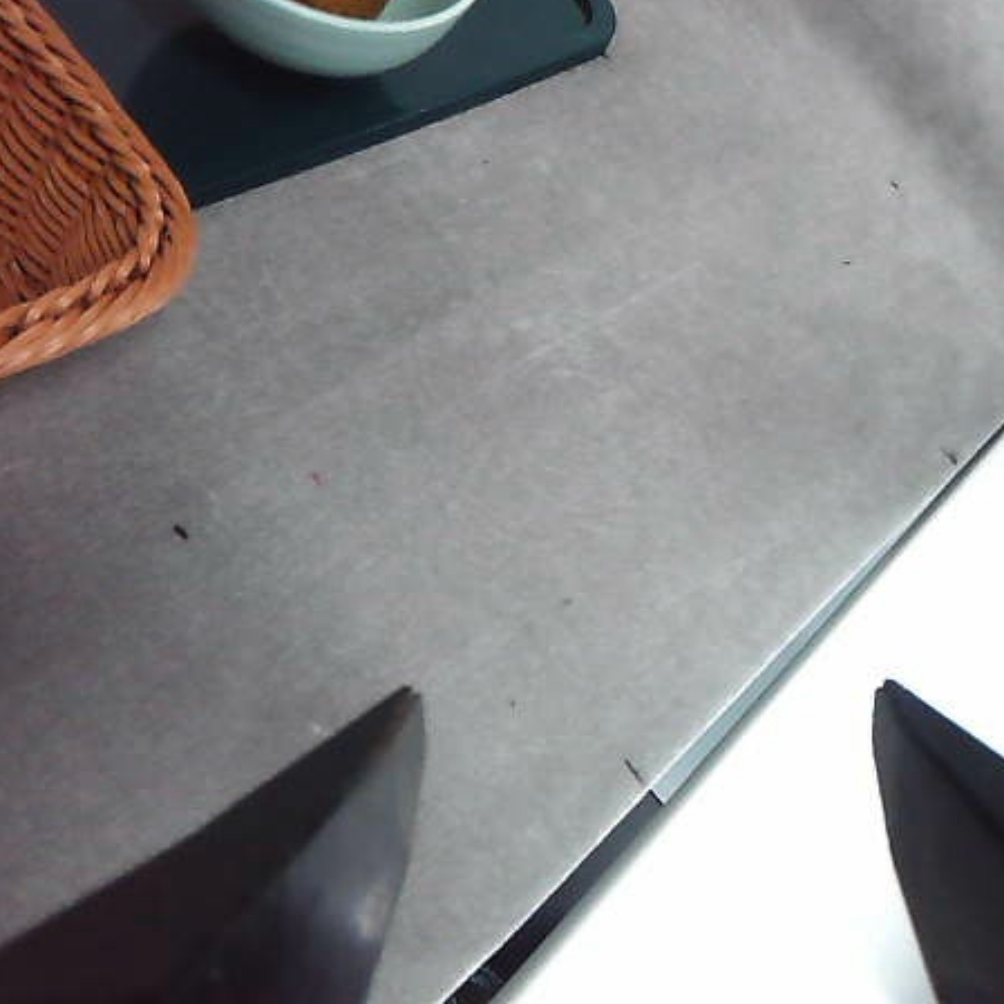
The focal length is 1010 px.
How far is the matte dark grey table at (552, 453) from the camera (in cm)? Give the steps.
Real span ≈ 24.8 cm
Opposite edges: (302, 177), (754, 676)
Apparent span = √((754 − 302)² + (676 − 177)²) = 673 px
Depth = focal length × real span / apparent span = 1010 × 24.8 / 673 = 37.2 cm
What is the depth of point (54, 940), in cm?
7.2
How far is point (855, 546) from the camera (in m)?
0.42
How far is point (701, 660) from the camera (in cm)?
36.2
